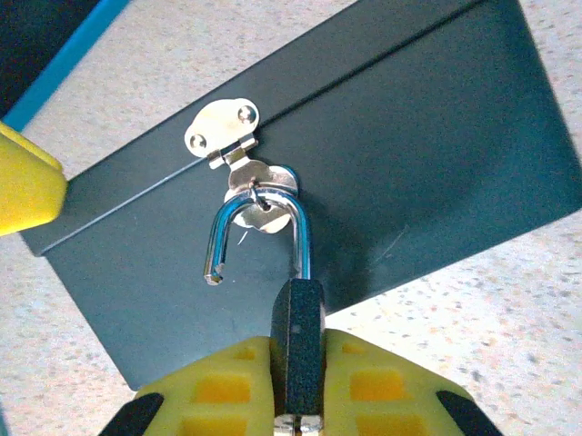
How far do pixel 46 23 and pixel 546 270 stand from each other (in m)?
0.63

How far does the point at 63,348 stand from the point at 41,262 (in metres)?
0.10

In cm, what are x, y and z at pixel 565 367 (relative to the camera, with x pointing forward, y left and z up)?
(16.0, -12.4, -6.6)

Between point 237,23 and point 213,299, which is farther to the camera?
point 237,23

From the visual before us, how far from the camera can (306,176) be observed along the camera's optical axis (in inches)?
4.50

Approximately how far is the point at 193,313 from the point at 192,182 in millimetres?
47

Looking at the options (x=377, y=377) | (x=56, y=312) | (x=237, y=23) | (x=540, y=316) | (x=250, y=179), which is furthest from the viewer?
(x=237, y=23)

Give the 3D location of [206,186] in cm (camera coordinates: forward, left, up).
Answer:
(11.9, 2.8, 1.2)

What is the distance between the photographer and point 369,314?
0.661ft

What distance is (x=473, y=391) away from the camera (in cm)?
17.0

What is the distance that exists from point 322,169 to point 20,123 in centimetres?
54.1

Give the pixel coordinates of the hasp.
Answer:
(224, 132)

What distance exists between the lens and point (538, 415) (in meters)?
0.16

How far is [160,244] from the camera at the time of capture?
125 mm

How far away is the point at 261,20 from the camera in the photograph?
0.33 m

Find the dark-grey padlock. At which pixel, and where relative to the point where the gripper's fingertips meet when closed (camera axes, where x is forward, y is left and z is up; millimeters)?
[297, 313], offset (-16, 0, 15)

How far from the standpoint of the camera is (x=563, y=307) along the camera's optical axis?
6.61 inches

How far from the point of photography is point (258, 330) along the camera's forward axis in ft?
0.40

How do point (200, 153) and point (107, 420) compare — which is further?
point (107, 420)
